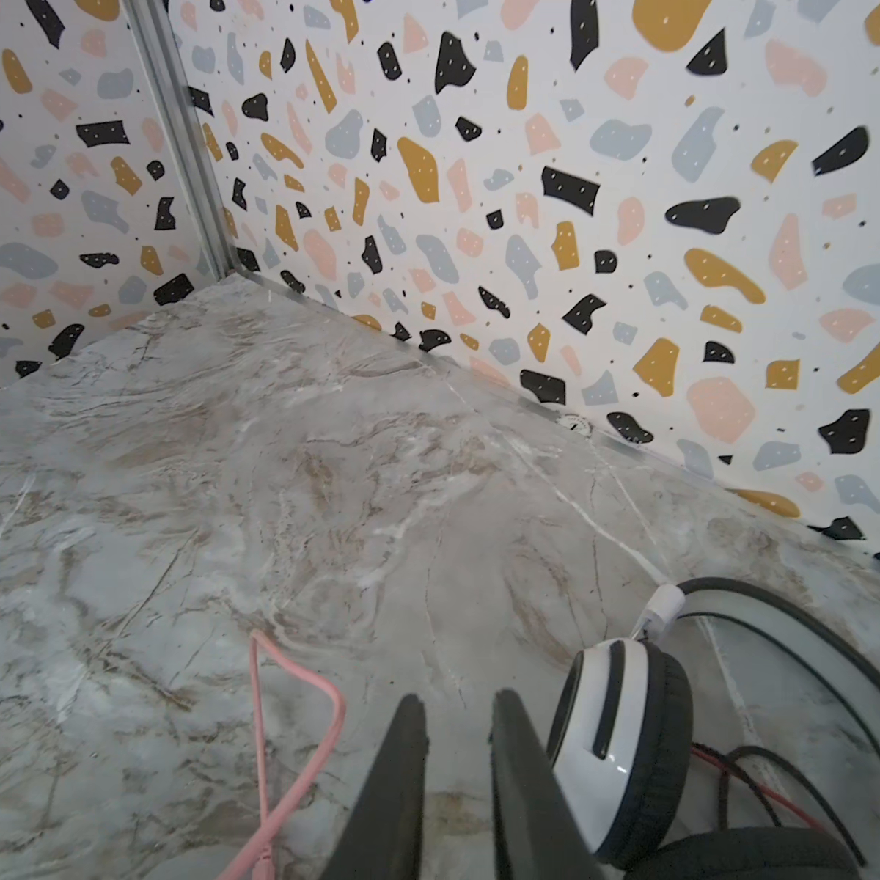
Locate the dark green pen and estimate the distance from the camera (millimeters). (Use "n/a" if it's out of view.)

n/a

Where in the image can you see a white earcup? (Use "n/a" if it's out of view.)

619,724

